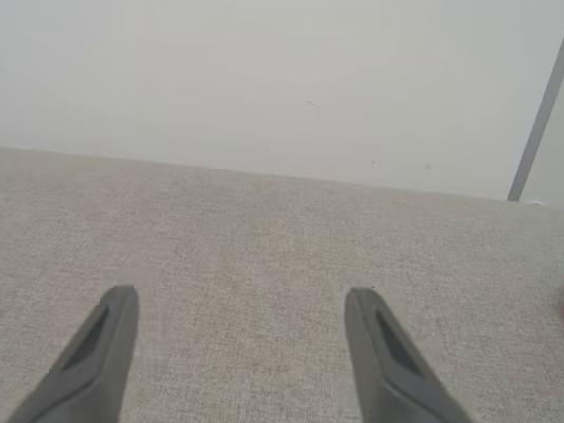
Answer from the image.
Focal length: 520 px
Is point column 466, row 142 out past 0.8 m from the camera? True or false? Answer: false
What's the z-distance of point column 274, row 134 from the camera? Answer: 0.635 m
How far away from the viewer does point column 249, row 232 sit? Answer: 0.349 m
